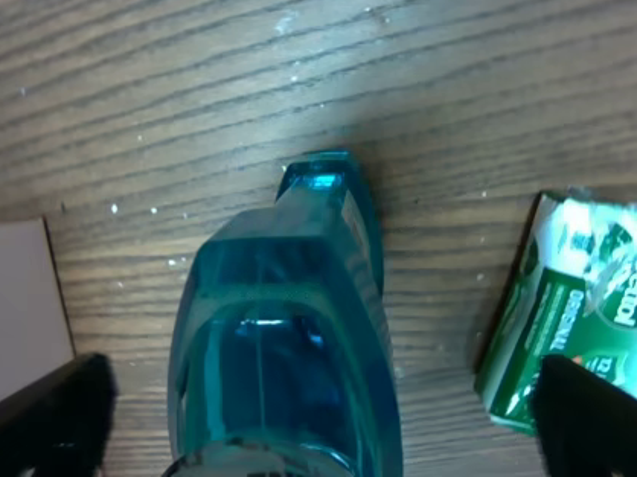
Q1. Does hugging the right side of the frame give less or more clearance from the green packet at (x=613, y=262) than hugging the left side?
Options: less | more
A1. less

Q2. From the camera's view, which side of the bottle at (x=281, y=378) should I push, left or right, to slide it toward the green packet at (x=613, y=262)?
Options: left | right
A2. left

